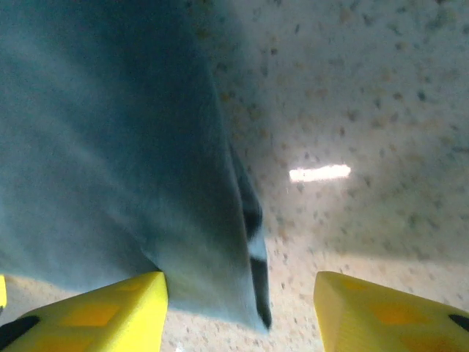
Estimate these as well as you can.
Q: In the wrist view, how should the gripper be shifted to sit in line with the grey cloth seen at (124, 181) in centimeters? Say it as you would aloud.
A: Left by four centimetres, up by three centimetres
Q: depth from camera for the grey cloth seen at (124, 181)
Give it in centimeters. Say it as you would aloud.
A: Ten centimetres
